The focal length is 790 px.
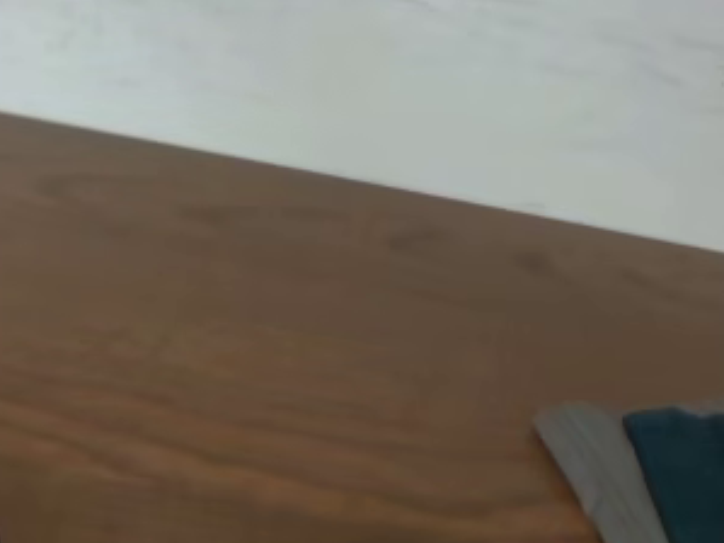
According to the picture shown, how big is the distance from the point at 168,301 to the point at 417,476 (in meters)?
0.173

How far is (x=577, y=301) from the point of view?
0.506 metres

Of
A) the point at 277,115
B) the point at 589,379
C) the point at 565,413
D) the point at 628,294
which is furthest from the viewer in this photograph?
the point at 277,115

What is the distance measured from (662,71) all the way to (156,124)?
373mm

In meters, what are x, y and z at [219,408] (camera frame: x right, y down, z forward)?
(-0.066, 0.064, 0.366)

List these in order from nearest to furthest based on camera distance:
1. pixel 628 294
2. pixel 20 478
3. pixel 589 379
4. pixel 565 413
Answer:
1. pixel 20 478
2. pixel 565 413
3. pixel 589 379
4. pixel 628 294

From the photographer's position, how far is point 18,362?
372 millimetres

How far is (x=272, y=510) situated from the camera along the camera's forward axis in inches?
12.54

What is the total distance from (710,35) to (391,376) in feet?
1.091

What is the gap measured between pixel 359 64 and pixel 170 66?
0.140 meters

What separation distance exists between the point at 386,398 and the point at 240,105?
292mm

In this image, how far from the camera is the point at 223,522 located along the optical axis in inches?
12.20

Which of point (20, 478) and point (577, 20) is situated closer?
point (20, 478)

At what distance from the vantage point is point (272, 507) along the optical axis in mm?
320

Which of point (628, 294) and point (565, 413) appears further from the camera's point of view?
point (628, 294)

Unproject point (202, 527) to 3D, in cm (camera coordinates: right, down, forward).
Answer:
(-6.2, 10.0, 30.6)

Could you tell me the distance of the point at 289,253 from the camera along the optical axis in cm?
50.0

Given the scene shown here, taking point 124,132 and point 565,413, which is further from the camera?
point 124,132

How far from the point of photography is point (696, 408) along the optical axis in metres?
0.406

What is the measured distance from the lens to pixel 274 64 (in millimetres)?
572

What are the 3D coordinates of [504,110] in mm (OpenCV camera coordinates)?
(104, -116, 570)

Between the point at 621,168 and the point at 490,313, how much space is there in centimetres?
18.6

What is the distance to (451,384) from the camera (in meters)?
0.410
